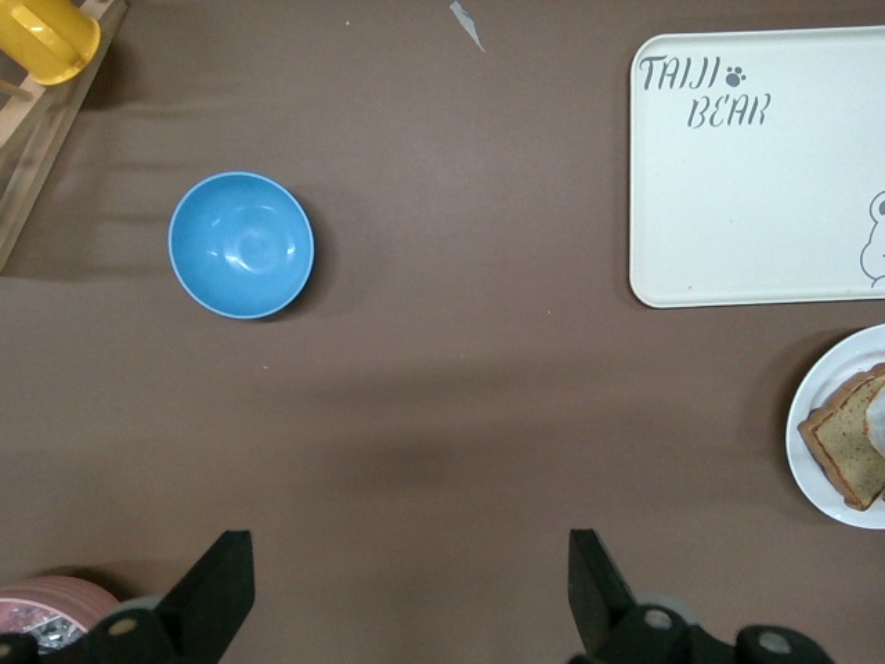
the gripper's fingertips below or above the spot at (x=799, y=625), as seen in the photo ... Above.
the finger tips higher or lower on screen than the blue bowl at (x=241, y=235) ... Lower.
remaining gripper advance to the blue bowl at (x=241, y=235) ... 377 millimeters.
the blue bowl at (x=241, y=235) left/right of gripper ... Left.
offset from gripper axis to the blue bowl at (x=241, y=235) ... 194 millimeters left and 131 millimeters up.
